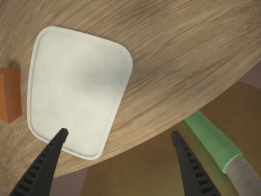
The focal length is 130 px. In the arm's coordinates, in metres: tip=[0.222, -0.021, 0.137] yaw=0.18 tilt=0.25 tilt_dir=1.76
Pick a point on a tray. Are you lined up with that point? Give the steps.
Tray: pixel (76, 88)
Spot straight below the gripper: (122, 100)
Error right in the image: about -0.082 m
Error up in the image: about 0.021 m
Image right, in the arm's axes = (cos(yaw), sin(yaw)) = (cos(0.18), sin(0.18)) = (0.984, 0.179)
Image up, in the arm's axes = (-sin(yaw), cos(yaw)) = (-0.179, 0.984)
Move = error right * image right + error up * image up = -0.082 * (0.984, 0.179) + 0.021 * (-0.179, 0.984) = (-0.084, 0.006) m
Goal = tip + move = (0.222, -0.021) + (-0.084, 0.006) = (0.138, -0.015) m
Distance to move = sqrt((-0.084)^2 + 0.006^2) = 0.084 m
Lined up (within 0.02 m)? 0.084 >= 0.02, so no
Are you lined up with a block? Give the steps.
Block: pixel (10, 94)
Spot straight below the gripper: (122, 100)
Error right in the image: about -0.231 m
Error up in the image: about 0.020 m
Image right, in the arm's axes = (cos(yaw), sin(yaw)) = (cos(0.18), sin(0.18)) = (0.984, 0.179)
Image up, in the arm's axes = (-sin(yaw), cos(yaw)) = (-0.179, 0.984)
Move = error right * image right + error up * image up = -0.231 * (0.984, 0.179) + 0.020 * (-0.179, 0.984) = (-0.231, -0.022) m
Goal = tip + move = (0.222, -0.021) + (-0.231, -0.022) = (-0.009, -0.043) m
Distance to move = sqrt((-0.231)^2 + (-0.022)^2) = 0.232 m
Lined up (within 0.02 m)? 0.232 >= 0.02, so no
